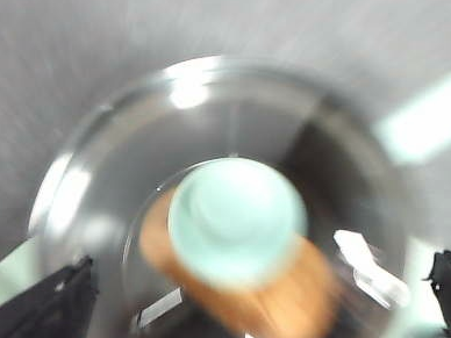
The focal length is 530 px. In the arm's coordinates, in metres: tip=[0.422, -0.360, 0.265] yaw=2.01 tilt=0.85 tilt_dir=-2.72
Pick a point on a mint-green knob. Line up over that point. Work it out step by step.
Mint-green knob: at (236, 217)
Spot straight below the gripper: (266, 337)
Offset right in the image ~ -0.011 m
Offset up in the image ~ 0.029 m
Image right, in the arm's axes = (cos(yaw), sin(yaw)) = (cos(2.01), sin(2.01)) = (-0.425, 0.905)
Image up, in the arm's axes = (-sin(yaw), cos(yaw)) = (-0.905, -0.425)
Move = offset right * image right + offset up * image up = -0.011 * (-0.425, 0.905) + 0.029 * (-0.905, -0.425) = (-0.022, -0.022) m
Goal = tip + move = (0.422, -0.360) + (-0.022, -0.022) = (0.400, -0.382) m
Length of the move = sqrt((-0.022)**2 + (-0.022)**2) = 0.031 m
Already lined up (within 0.02 m)? 0.031 >= 0.02, so no
